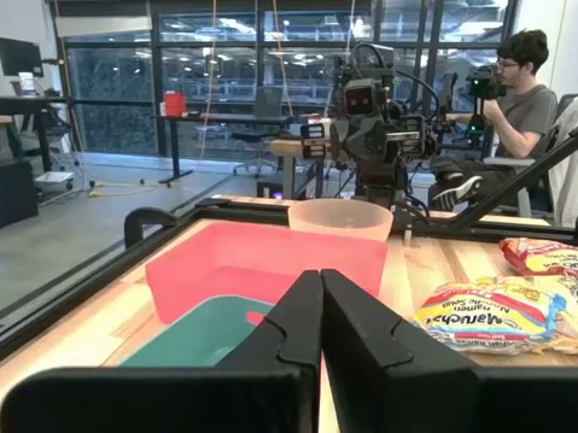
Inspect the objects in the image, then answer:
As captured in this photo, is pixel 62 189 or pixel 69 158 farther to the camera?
pixel 69 158

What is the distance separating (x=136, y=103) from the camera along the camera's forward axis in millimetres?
4995

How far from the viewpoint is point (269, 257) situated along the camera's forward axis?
0.576 metres

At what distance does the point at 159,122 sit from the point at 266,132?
1449 mm

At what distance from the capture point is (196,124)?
486.8 centimetres

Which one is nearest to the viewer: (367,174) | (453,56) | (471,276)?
(471,276)

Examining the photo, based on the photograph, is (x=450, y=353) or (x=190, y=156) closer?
(x=450, y=353)

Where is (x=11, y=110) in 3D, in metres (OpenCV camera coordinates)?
(-2.541, -0.972, 3.543)

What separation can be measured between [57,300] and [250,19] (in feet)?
15.499

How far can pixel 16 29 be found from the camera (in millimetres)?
4353

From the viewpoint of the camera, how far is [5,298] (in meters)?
2.075

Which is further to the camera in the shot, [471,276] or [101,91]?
[101,91]

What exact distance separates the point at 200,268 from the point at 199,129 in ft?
15.118

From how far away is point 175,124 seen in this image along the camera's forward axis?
4818 mm

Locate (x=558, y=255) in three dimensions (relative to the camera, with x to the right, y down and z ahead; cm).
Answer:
(38.9, 5.6, 56.0)

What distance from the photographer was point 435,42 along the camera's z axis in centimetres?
432.9

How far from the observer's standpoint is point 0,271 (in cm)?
237.1

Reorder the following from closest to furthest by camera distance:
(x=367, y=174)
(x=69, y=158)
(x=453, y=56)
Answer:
(x=367, y=174)
(x=453, y=56)
(x=69, y=158)

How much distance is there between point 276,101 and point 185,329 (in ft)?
14.441

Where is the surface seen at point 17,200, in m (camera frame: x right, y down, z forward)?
(-2.296, -0.133, 3.270)

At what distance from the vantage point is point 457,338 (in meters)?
0.384

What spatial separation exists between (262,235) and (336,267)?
0.379 ft

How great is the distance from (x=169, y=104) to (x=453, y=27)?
324.6 centimetres
